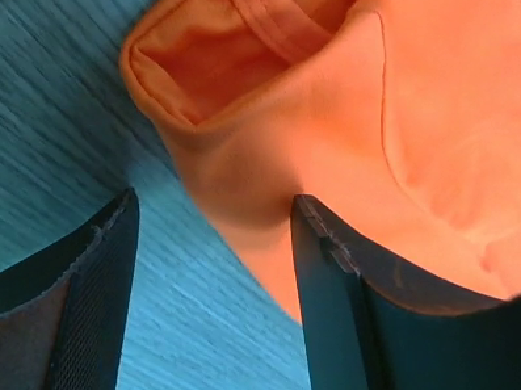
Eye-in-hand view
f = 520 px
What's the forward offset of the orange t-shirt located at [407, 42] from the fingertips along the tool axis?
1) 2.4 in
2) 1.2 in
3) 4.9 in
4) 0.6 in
1)
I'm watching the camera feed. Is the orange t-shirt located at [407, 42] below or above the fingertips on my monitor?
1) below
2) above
2)
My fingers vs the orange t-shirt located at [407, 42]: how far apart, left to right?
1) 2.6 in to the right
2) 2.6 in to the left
1)
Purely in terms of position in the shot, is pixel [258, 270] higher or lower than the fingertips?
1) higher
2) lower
2)
